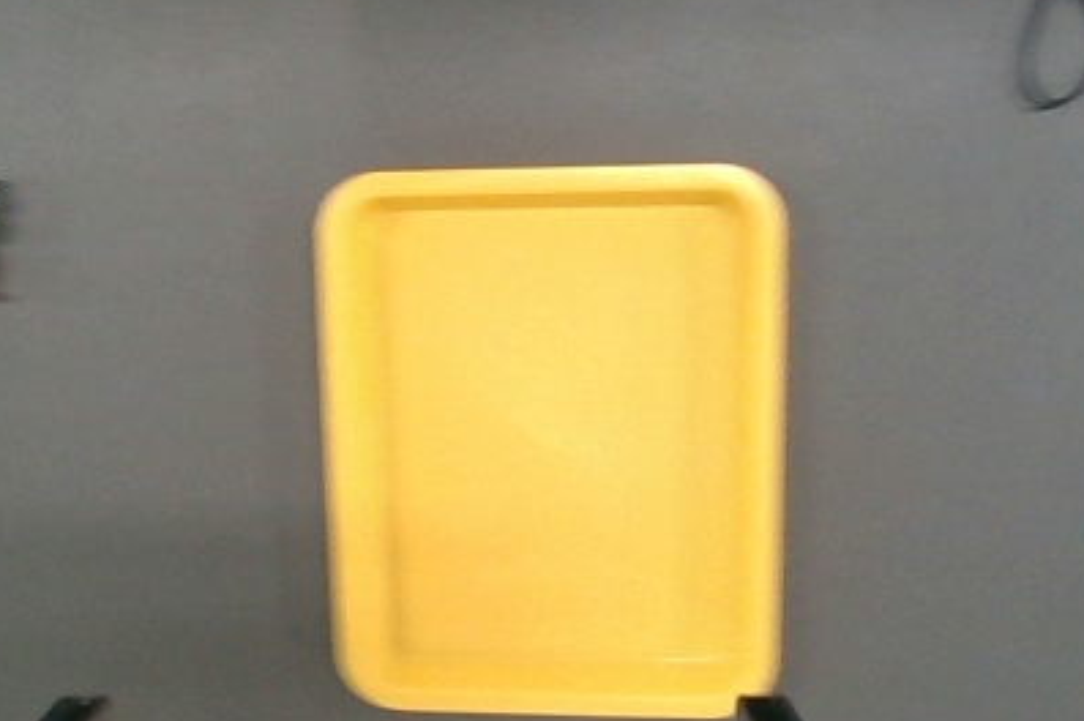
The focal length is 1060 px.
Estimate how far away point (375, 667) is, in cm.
67.4
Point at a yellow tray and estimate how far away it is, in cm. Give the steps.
Pixel: (555, 337)
Edges: (551, 170), (551, 711)
Span in the image = 711 - 170 = 541 px
Real span ≈ 33.3 cm
Depth = focal length × real span / span in the image = 1060 × 33.3 / 541 = 65.2 cm
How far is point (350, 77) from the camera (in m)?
0.637
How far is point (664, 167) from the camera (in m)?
0.599
